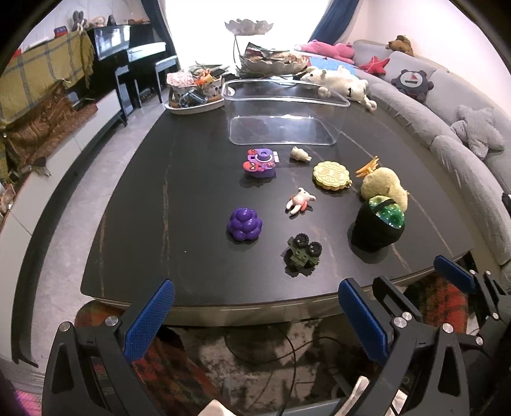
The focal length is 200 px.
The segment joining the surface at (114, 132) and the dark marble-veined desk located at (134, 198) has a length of 1712 mm.
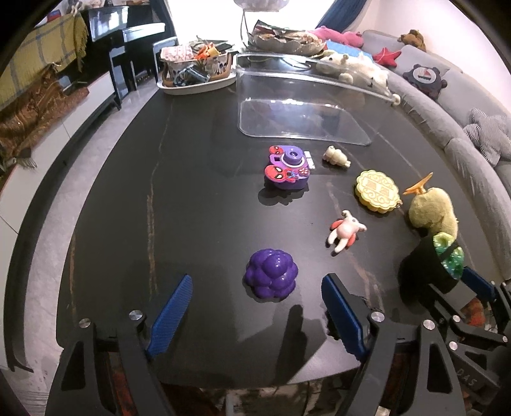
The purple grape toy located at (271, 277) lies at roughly 129 mm from the camera.
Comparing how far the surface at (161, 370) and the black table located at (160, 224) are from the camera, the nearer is the surface at (161, 370).
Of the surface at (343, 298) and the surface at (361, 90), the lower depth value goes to the surface at (343, 298).
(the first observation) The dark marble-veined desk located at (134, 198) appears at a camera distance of 268 mm.
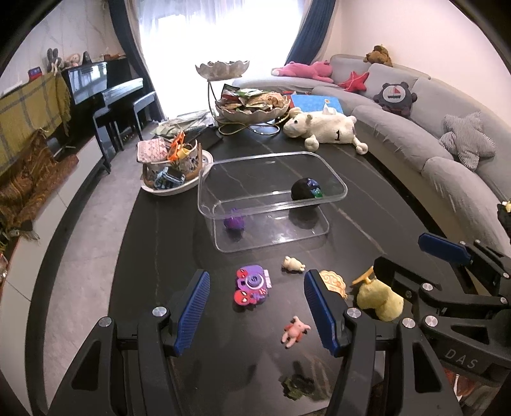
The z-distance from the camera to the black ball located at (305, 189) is 351 mm.
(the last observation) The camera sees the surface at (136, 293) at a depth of 276 mm.
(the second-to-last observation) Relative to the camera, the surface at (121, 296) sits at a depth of 135 mm.
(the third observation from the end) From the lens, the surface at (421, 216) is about 252 mm away.
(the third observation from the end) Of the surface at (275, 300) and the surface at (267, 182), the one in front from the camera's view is the surface at (275, 300).
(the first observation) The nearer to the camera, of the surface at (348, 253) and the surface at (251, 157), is the surface at (348, 253).
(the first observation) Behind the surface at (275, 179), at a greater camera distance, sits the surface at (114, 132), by 1032 mm.
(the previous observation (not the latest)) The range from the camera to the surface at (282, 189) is 203 mm.
